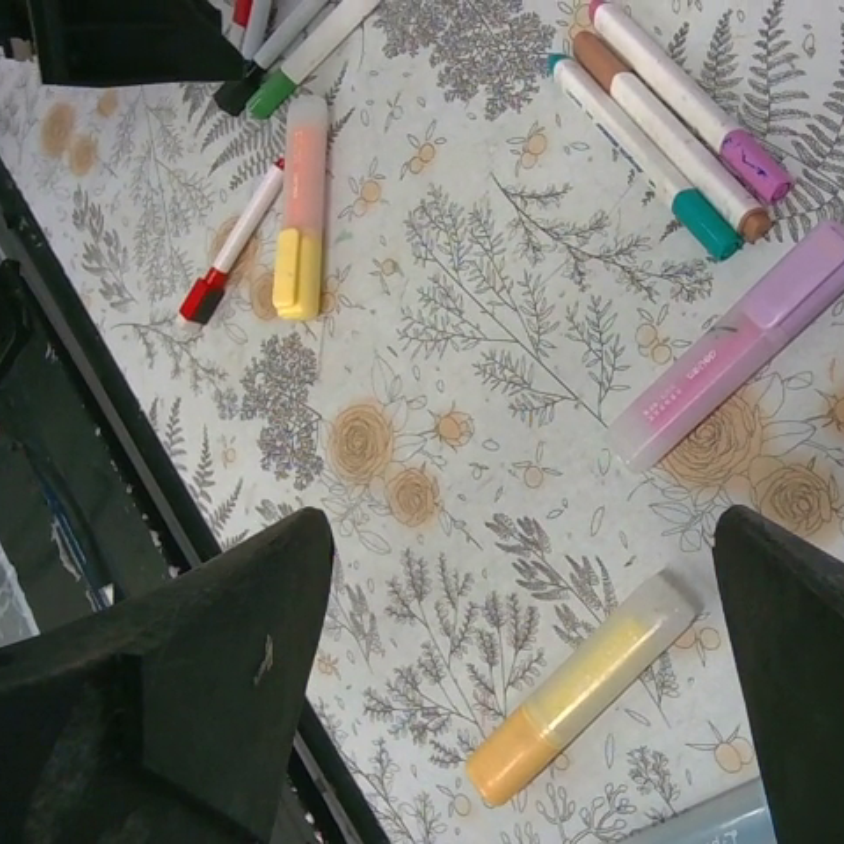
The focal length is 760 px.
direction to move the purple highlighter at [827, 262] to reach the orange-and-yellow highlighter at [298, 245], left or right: left
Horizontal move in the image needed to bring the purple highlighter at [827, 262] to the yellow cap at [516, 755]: left.
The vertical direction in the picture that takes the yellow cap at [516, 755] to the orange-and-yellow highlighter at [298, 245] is up.
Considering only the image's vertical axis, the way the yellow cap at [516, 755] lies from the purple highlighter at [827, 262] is down.
